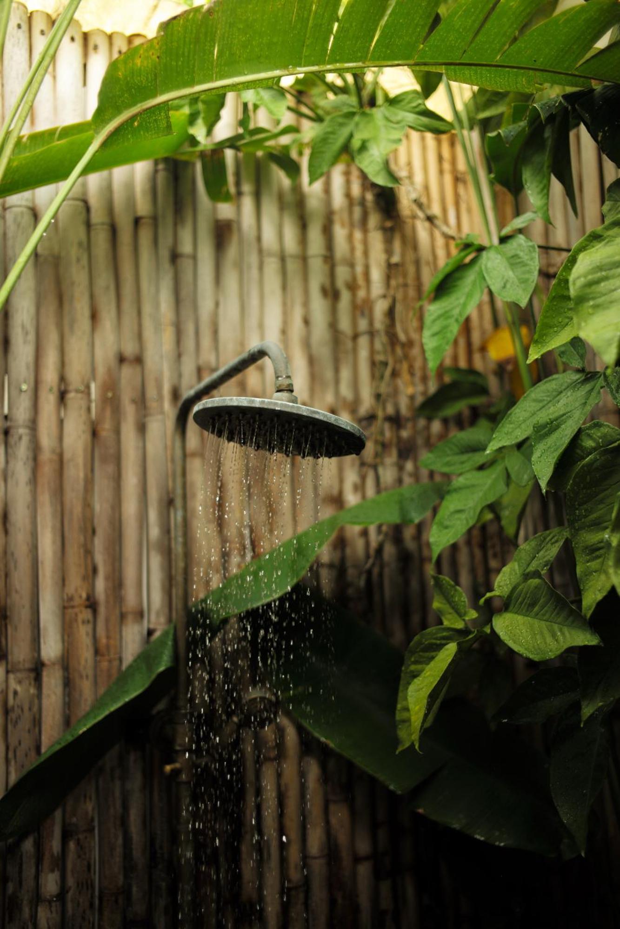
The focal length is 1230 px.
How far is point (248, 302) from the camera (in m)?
1.664
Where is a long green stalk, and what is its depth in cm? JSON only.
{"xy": [488, 220], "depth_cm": 158.1}
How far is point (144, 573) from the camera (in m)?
1.555
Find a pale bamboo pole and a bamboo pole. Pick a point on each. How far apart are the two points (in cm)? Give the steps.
Pale bamboo pole: pixel (130, 520), depth ≈ 155.2 cm
Bamboo pole: pixel (76, 477), depth ≈ 153.4 cm
Difference across the image ≈ 8.5 cm
Depth difference = 155.2 − 153.4 = 1.8 cm
Distance = √(difference across the image² + depth difference²) = √(8.5² + 1.8²) = 8.7 cm
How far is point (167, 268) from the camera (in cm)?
161.7
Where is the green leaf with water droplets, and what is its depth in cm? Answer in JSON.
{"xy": [307, 548], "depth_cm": 143.6}
